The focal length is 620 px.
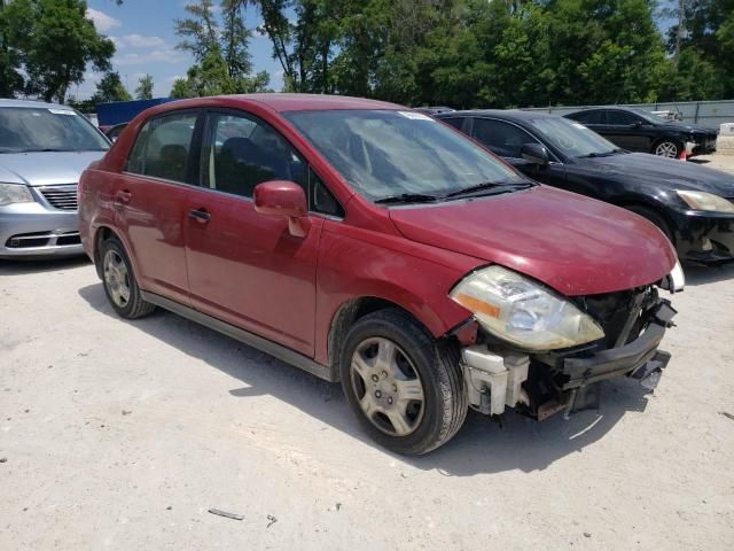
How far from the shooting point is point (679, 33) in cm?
5412

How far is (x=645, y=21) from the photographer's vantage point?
36.7 m

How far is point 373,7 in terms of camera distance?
1864 inches

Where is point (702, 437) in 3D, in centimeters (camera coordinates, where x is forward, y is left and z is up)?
(325, -175, -85)

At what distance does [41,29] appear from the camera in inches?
1706

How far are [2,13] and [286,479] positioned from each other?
53.2m

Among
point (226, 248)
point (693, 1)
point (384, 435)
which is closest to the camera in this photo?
point (384, 435)

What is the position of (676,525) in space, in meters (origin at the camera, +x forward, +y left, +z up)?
(2.60, -1.29, -1.04)

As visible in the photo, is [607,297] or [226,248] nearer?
[607,297]

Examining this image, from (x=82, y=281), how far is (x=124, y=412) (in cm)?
318

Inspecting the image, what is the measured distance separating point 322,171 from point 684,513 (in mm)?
2301

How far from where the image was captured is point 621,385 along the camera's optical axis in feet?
12.5

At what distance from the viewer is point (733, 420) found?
3.42 meters

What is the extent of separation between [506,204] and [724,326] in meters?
2.57

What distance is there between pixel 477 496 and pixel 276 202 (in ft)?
5.52

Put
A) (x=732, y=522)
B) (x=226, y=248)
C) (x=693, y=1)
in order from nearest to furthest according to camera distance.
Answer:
(x=732, y=522)
(x=226, y=248)
(x=693, y=1)

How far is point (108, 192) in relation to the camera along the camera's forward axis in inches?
190

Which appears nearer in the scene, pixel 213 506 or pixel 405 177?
pixel 213 506

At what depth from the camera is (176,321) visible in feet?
16.5

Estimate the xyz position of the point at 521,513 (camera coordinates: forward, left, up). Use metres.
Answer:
(2.67, -0.66, -1.02)

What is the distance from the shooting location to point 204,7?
5244 cm

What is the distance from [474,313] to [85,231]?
3958mm

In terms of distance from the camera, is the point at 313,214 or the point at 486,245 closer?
the point at 486,245
